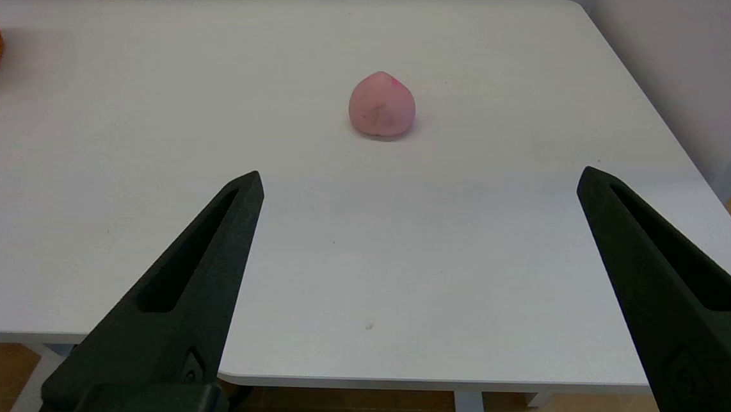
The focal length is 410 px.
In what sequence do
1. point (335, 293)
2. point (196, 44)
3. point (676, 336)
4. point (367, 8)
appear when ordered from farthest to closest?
point (367, 8), point (196, 44), point (335, 293), point (676, 336)

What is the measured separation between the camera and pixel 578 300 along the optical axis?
0.264 metres

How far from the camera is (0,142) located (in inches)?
16.37

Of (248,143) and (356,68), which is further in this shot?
(356,68)

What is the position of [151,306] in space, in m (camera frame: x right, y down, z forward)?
(-0.041, 0.019, 0.081)

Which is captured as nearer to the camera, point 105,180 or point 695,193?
point 695,193

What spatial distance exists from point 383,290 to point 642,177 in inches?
9.62

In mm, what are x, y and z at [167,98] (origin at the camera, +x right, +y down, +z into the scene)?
(-216, -117, 457)

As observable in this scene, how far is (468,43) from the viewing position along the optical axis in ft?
1.682

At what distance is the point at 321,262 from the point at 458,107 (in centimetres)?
22.5

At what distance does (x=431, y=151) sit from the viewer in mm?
375

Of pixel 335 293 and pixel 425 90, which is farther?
pixel 425 90

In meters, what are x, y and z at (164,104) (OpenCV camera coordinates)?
(-0.215, -0.109, 0.449)

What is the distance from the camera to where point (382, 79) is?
37.9 cm

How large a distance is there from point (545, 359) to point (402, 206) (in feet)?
0.489

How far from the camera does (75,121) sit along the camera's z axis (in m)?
0.436

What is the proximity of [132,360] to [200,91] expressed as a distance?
447 millimetres

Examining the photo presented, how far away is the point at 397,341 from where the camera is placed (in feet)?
0.831

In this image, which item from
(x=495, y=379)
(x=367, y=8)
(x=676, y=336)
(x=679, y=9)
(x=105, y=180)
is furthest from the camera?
(x=367, y=8)

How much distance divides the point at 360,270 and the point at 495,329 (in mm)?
97

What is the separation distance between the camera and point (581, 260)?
0.285 metres

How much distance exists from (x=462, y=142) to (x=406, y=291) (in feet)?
0.553

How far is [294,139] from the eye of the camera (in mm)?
396
